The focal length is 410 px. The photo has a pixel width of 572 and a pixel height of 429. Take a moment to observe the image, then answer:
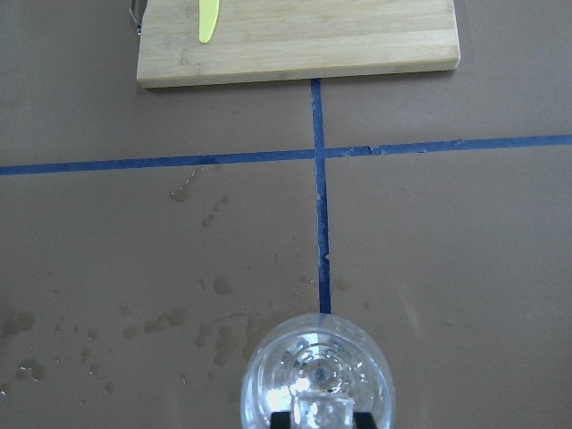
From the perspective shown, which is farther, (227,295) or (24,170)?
(24,170)

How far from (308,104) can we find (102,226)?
0.242m

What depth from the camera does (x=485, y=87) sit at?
1.341 feet

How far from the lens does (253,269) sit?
387 millimetres

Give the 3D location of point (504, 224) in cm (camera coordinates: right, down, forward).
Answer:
(19.7, 1.1, 37.4)

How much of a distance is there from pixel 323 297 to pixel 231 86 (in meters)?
0.238

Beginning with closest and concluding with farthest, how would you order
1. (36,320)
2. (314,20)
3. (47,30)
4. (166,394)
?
(166,394) < (36,320) < (314,20) < (47,30)

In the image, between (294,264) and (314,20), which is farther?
(314,20)

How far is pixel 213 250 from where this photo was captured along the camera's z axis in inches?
15.56

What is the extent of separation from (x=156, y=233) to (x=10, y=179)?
178 millimetres

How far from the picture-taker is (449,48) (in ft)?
1.331

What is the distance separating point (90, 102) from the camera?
451 millimetres

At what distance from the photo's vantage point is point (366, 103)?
16.45 inches

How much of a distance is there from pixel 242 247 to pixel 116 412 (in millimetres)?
183

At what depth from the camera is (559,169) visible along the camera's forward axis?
381 millimetres

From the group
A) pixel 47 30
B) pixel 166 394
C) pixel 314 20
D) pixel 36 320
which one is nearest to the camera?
pixel 166 394

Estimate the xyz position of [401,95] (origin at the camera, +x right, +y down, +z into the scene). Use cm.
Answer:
(11.5, -11.9, 41.6)

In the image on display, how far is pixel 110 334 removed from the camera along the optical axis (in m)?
0.385

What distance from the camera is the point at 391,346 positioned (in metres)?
0.358

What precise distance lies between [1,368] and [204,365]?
0.642ft

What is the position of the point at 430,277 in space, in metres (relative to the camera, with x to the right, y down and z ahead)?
(0.128, 0.057, 0.369)

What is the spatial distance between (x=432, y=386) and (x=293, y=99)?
29.8 centimetres

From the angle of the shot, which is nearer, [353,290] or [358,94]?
[353,290]
